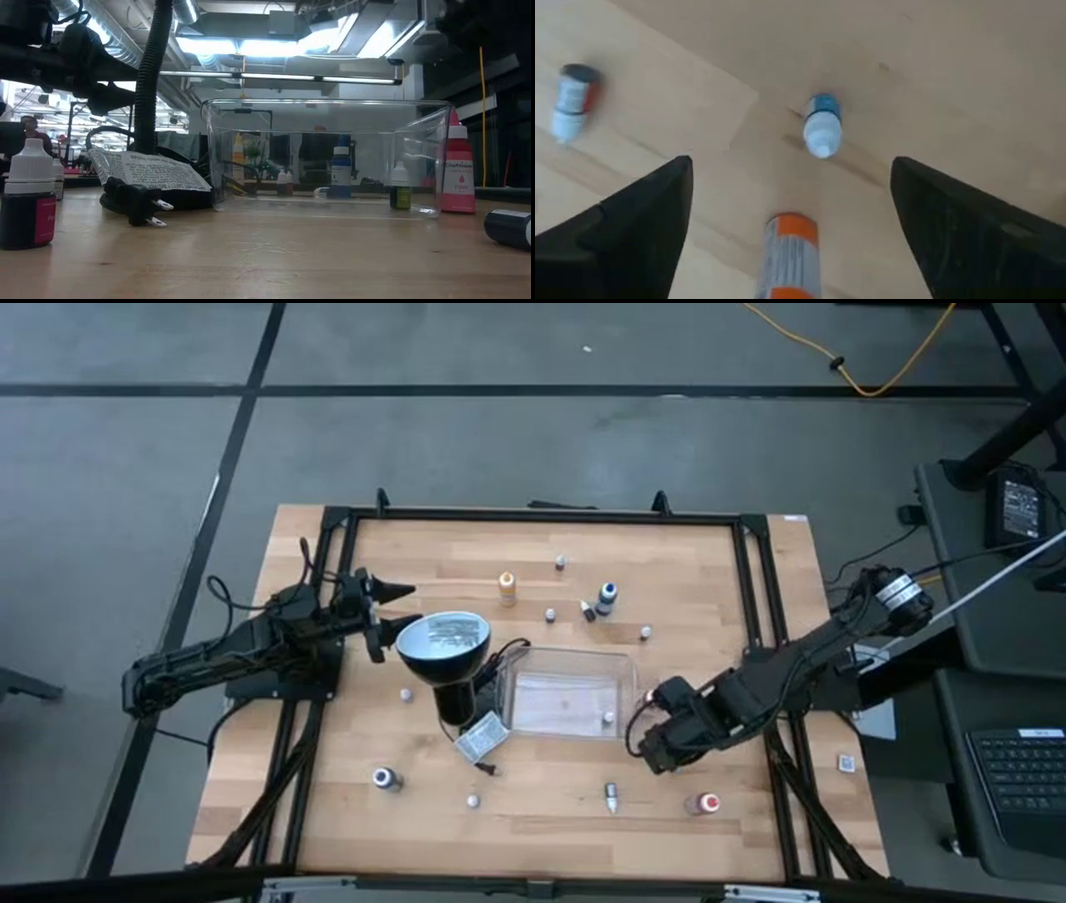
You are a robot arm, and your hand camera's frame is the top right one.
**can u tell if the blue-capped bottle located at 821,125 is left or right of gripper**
The blue-capped bottle located at 821,125? right.

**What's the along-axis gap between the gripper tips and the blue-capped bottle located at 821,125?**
Around 66 mm forward.

